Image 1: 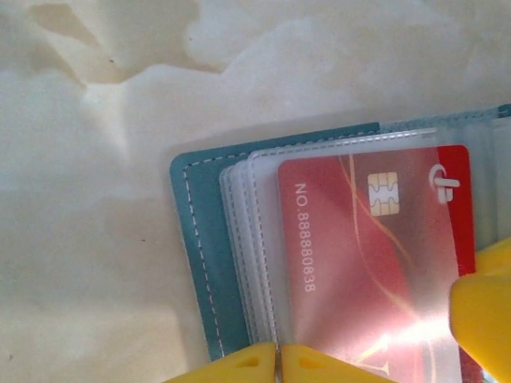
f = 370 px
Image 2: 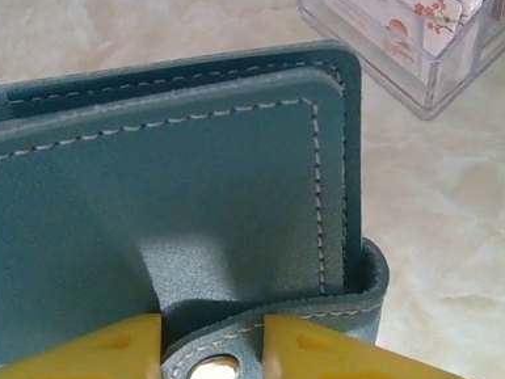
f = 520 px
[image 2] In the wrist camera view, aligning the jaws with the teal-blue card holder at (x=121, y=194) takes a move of 14 millimeters to the left and 34 millimeters up.
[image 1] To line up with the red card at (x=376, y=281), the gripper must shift right.
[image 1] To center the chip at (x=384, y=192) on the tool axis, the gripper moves 26 millimeters to the right and 39 millimeters up.
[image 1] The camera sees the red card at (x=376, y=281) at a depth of 95 millimeters.
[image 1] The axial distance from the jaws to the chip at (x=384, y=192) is 19 millimeters.
